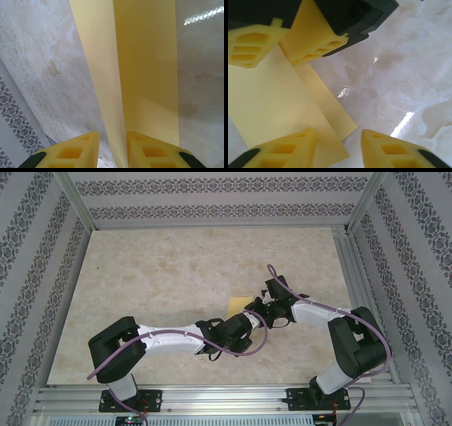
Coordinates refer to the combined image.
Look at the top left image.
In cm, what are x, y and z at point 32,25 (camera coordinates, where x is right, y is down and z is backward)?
(-11.9, -9.1, -20.5)

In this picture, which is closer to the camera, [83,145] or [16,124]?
[83,145]

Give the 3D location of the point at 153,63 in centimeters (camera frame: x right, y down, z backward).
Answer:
(2.7, -1.5, -9.1)

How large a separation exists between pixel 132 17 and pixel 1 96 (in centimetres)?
71.0

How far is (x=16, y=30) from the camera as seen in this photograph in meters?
0.273

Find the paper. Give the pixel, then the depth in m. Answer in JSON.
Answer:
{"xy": [147, 70], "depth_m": 0.095}

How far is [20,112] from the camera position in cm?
62.9

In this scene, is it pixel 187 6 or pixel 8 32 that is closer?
pixel 187 6

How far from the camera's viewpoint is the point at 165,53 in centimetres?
8.5

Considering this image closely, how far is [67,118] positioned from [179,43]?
0.906 feet

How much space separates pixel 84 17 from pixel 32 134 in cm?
71.2

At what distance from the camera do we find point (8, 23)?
286mm

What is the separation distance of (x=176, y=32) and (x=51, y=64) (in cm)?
19.7

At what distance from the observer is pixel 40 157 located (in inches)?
2.35

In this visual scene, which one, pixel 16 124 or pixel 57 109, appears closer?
pixel 57 109

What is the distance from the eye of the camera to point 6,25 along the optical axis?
304 mm

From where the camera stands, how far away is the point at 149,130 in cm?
11.8

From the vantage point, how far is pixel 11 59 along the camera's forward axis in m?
0.433
